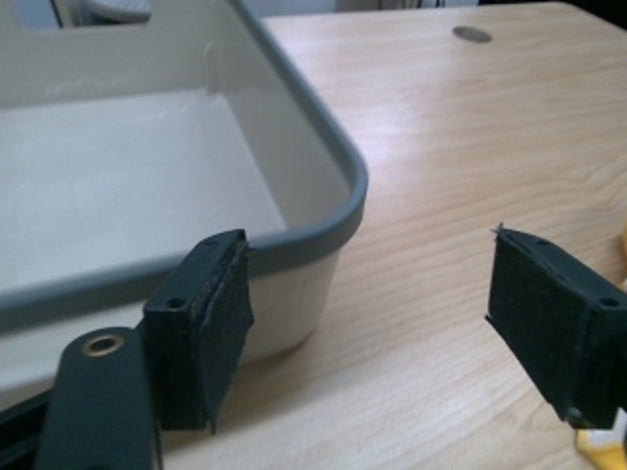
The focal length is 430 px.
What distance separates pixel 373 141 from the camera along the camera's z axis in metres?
0.332

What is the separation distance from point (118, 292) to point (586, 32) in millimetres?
669

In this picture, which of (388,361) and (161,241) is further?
(161,241)

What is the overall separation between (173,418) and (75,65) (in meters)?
0.328

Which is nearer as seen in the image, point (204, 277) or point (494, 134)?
point (204, 277)

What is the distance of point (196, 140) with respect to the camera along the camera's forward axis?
1.030ft

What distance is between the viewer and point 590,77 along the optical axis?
0.455 metres

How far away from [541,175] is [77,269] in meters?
0.321

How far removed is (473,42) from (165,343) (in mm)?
533

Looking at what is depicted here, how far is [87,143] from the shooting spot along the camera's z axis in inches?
11.85

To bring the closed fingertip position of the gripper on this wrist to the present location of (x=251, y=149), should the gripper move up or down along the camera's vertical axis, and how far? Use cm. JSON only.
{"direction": "up", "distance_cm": 6.7}

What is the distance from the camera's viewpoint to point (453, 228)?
27.2 cm

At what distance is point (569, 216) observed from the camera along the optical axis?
28.9cm

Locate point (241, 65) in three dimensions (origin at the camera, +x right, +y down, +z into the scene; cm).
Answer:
(-4.8, -11.4, 28.7)

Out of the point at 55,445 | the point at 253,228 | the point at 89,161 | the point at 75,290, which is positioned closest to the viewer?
the point at 55,445

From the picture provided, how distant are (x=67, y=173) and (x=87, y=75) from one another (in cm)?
9.2

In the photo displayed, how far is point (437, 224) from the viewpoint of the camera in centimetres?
27.4

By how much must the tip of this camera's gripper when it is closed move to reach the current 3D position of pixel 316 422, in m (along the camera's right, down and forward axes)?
(-0.012, 0.073, 0.070)

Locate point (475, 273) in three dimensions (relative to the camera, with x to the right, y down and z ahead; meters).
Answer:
(0.095, 0.022, 0.247)

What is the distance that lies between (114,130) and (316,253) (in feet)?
0.795

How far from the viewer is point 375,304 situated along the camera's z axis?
22.7 centimetres

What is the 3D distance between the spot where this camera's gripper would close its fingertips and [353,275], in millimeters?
128

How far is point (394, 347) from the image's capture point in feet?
0.689

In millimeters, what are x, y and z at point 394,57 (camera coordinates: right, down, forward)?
(85, -186, 442)

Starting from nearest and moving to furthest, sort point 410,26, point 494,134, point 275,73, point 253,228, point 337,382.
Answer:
point 337,382, point 275,73, point 253,228, point 494,134, point 410,26

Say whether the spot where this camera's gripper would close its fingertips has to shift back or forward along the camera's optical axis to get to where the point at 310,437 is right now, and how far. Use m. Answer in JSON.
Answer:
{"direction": "forward", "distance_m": 0.065}

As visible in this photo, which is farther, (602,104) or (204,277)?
(602,104)
